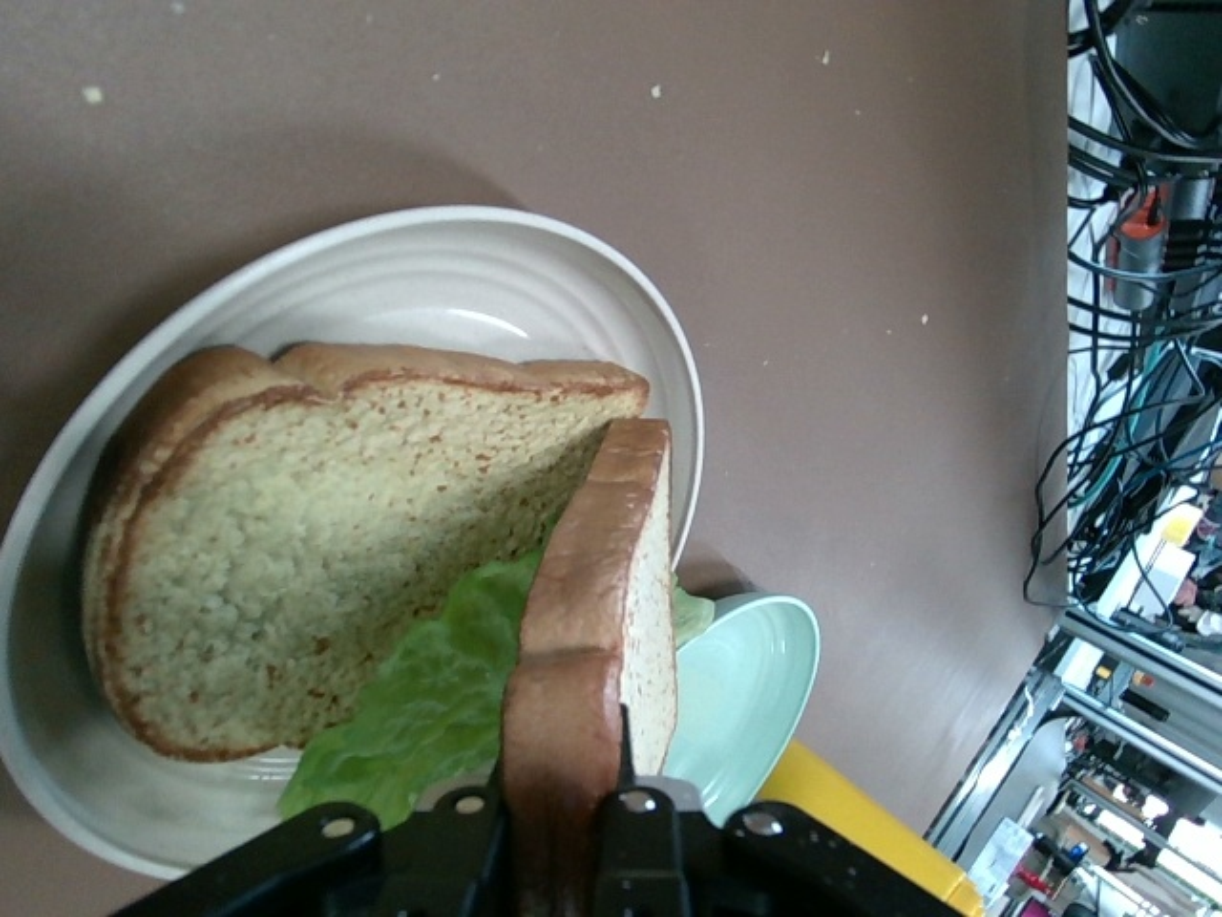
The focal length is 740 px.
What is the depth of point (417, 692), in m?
0.185
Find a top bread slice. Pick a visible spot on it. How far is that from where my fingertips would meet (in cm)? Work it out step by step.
Where the fingertips would meet: at (571, 746), depth: about 16.4 cm
Top bread slice: at (298, 501), depth: about 16.7 cm
Ahead = object depth - fingertip depth = 16.7 - 16.4 = 0.3 cm
Right of the fingertips: about -6.2 cm
Down from the fingertips: about -5.4 cm
Straight-line distance = sqrt(ahead^2 + right^2 + down^2) = sqrt(0.3^2 + (-6.2)^2 + (-5.4)^2) = 8.2 cm
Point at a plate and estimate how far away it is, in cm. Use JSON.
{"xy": [510, 285], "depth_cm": 19.7}
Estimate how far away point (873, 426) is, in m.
0.415
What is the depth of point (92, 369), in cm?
15.2
